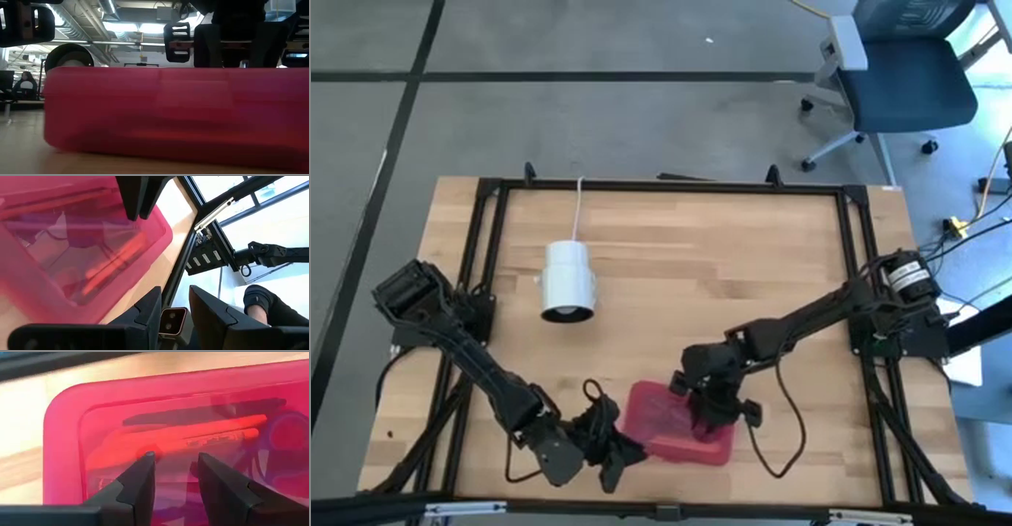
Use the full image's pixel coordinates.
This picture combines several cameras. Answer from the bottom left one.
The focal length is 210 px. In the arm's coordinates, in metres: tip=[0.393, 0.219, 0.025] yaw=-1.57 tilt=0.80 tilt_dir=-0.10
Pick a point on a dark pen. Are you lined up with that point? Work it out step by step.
Dark pen: at (202, 412)
Where the gripper would land if it went straight down: (171, 476)
Gap right in the image: about 0.022 m
Gap up in the image: about 0.042 m
Image right, in the arm's axes = (cos(yaw), sin(yaw)) = (cos(-1.57), sin(-1.57)) = (0.001, -1.000)
Image up, in the arm's axes = (-sin(yaw), cos(yaw)) = (1.000, 0.001)
Move = gap right * image right + gap up * image up = 0.022 * (0.001, -1.000) + 0.042 * (1.000, 0.001) = (0.042, -0.022) m
New position = tip + move = (0.393, 0.219) + (0.042, -0.022) = (0.435, 0.197) m
Length of the move = sqrt(0.042^2 + (-0.022)^2) = 0.047 m
Lined up (within 0.02 m)? 0.047 >= 0.02, so no
